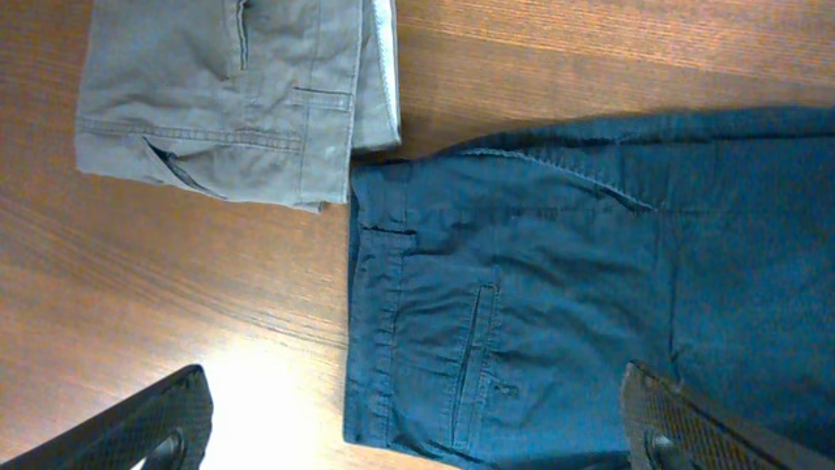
Determine the displacement, expressed in the gripper frame, that brings the fingertips to the grey garment near <239, 89>. Reply in plain English.
Answer:
Roughly 0.14 m left, 0.03 m up and 0.27 m forward.
Give the lateral move that would center the gripper on the navy garment near <572, 248>. Reply in plain English.
Answer:
0.11 m right, approximately.
How far is the navy garment near <572, 248> from where the picture was taken? Reply in plain English.
Answer:
The camera is 0.31 m from the navy garment near <572, 248>.
